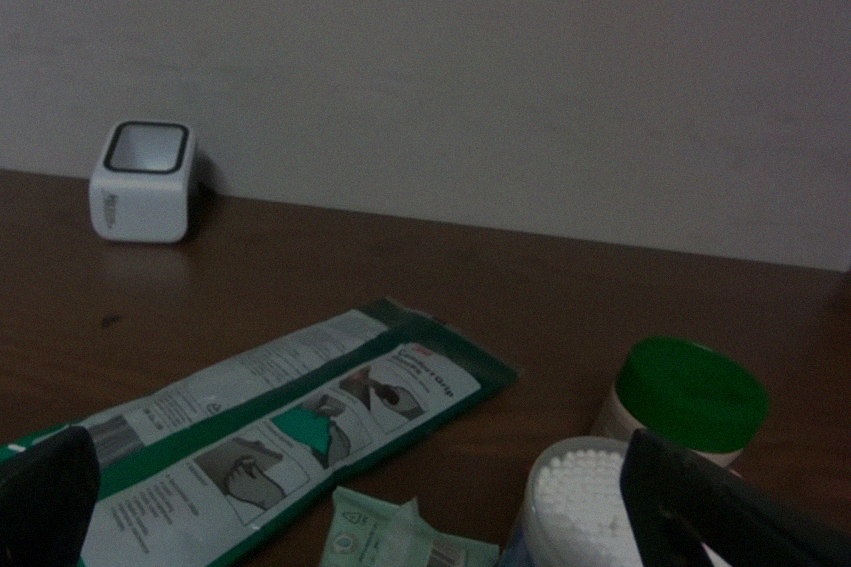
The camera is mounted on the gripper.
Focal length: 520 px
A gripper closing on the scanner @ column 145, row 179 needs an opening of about 9 cm.
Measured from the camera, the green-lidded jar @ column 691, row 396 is 26 cm away.
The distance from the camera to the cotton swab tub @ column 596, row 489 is 21 cm.
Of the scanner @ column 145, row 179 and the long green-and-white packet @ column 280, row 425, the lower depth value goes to the long green-and-white packet.
